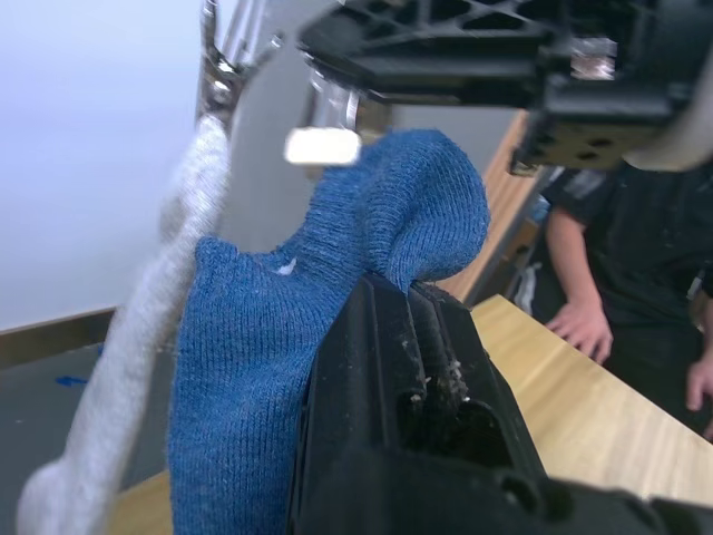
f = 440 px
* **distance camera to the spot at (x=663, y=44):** 9.4 centimeters
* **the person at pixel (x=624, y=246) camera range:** 88.6 centimeters
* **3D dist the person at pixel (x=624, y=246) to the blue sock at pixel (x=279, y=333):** 97.7 centimeters
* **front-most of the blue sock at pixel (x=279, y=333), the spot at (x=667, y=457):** the blue sock at pixel (x=279, y=333)
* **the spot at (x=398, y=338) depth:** 7.0 centimeters
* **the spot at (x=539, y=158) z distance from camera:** 12.6 centimeters
